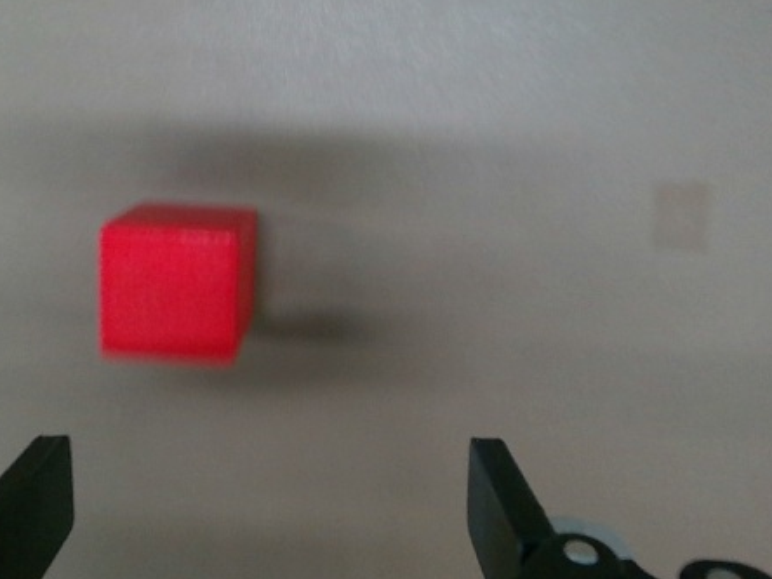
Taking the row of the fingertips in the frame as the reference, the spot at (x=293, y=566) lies below it.
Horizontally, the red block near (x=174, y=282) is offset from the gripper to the left.
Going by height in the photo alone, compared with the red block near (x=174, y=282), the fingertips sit lower.
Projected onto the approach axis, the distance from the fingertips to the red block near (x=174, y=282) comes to 64 mm.
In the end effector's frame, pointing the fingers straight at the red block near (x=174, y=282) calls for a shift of 37 mm to the left and 29 mm up.
